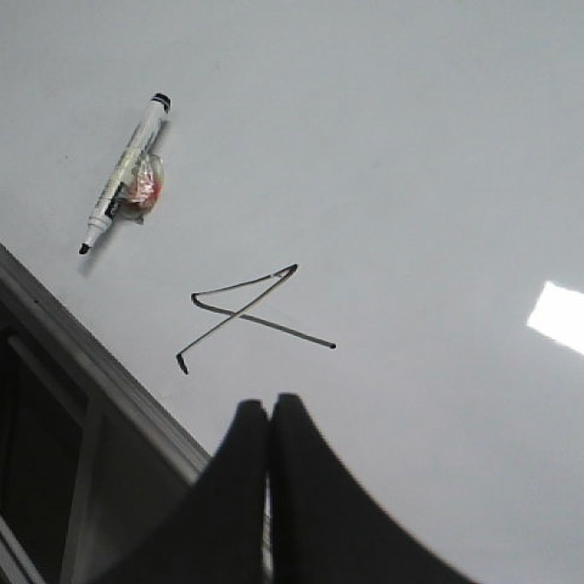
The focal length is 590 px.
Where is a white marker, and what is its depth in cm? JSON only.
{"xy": [155, 114], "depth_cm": 45.4}
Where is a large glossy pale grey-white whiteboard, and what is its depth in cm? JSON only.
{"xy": [447, 158], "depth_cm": 38.2}
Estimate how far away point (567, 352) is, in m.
0.31
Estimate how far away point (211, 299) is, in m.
0.38
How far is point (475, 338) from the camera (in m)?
0.33
